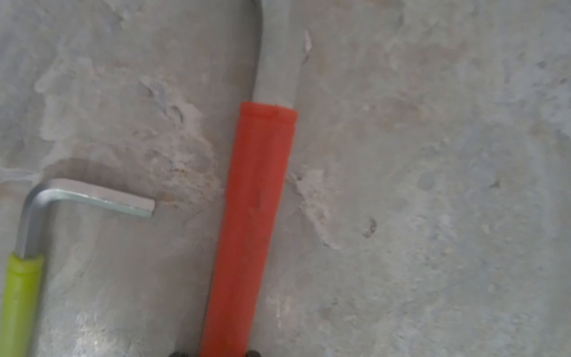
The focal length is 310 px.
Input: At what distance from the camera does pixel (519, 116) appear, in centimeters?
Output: Depth: 10.3 cm.
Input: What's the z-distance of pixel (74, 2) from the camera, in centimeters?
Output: I'd say 6.3 cm.
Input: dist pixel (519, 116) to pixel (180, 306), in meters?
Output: 0.107 m or so.
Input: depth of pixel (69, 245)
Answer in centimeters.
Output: The depth is 7.4 cm.
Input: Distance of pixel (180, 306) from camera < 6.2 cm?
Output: no
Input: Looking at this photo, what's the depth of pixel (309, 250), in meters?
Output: About 0.095 m.
